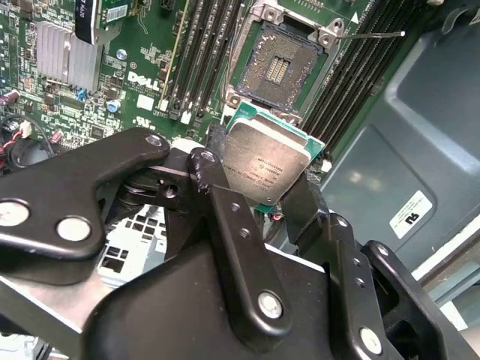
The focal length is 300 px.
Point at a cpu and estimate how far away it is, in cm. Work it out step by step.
Pixel: (267, 161)
Endpoints: (225, 136), (298, 177)
Size in pixels = sqrt((298 - 225)^2 + (177 - 136)^2) = 84 px
Actual size: about 4.2 cm
Depth = focal length * actual size / size in pixels = 300 * 4.2 / 84 = 15.0 cm
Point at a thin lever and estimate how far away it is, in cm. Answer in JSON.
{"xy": [375, 34], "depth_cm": 18.9}
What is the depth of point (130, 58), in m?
0.24
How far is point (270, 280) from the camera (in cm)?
6.7
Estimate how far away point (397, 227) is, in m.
0.19
